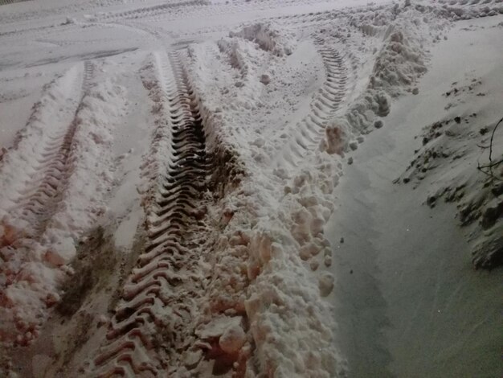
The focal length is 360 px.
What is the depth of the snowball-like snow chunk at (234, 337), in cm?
225.6
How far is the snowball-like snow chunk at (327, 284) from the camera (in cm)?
236.9
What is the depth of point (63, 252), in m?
3.40
